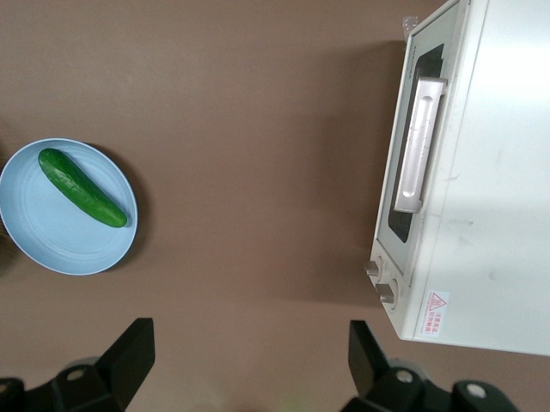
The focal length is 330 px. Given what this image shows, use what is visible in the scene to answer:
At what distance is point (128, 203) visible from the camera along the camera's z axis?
0.54 metres

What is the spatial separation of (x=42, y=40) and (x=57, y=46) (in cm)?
2.2

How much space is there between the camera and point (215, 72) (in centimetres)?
49.4

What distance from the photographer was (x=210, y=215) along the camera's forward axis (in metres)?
0.55

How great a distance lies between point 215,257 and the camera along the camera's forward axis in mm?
568

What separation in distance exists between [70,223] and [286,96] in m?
0.42

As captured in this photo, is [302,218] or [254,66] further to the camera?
[302,218]

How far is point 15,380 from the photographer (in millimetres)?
97

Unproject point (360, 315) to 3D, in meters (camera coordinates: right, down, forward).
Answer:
(0.145, 0.194, 0.587)

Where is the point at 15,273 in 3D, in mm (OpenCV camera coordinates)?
(-472, 120, 588)

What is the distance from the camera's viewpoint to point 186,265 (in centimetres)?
57.4

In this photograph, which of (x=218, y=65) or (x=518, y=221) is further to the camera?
(x=218, y=65)

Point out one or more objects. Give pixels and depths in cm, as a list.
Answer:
- oven [508, 171]: 31.0 cm
- handle [418, 146]: 32.6 cm
- plate [52, 240]: 56.3 cm

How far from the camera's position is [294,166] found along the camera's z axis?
1.722 feet

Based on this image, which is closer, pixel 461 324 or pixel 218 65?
pixel 461 324

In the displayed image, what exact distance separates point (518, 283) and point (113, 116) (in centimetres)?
57.9

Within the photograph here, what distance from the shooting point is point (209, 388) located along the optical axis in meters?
0.64

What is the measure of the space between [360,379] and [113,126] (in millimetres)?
529
